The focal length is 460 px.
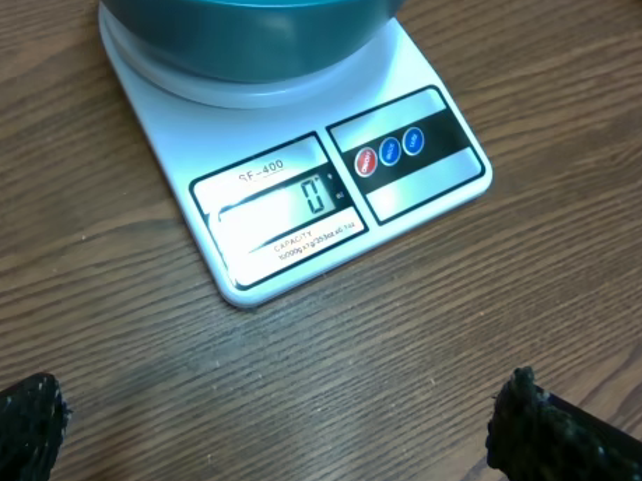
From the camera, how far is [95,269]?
0.202 m

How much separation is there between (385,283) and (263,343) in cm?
6.5

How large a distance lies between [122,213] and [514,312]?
19.7cm

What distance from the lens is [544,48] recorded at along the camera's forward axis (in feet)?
0.971

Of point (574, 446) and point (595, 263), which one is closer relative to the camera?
point (574, 446)

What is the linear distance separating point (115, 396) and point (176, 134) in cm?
12.0

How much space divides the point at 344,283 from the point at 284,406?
6.3 cm

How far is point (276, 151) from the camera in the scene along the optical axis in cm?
21.4

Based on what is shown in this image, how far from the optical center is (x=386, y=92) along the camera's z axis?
236 millimetres

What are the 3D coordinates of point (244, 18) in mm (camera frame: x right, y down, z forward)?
(-25, -72, 146)

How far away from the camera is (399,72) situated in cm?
24.1

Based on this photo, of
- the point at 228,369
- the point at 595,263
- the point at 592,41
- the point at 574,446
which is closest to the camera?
the point at 574,446

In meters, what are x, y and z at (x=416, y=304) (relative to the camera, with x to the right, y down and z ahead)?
(0.045, 0.030, 0.222)

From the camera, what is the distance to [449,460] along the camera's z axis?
0.655 ft

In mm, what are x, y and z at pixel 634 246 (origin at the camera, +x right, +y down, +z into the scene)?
(167, 3, 254)

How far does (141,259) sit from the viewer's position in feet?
0.680

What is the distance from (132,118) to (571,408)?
0.746ft

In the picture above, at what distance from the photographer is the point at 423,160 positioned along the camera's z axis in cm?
23.1

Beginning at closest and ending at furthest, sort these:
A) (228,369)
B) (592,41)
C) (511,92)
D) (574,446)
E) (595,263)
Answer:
(574,446), (228,369), (595,263), (511,92), (592,41)

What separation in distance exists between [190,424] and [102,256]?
0.282 ft

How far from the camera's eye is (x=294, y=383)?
0.200 meters

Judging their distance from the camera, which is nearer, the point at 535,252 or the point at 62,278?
the point at 62,278

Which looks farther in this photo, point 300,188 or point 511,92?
point 511,92
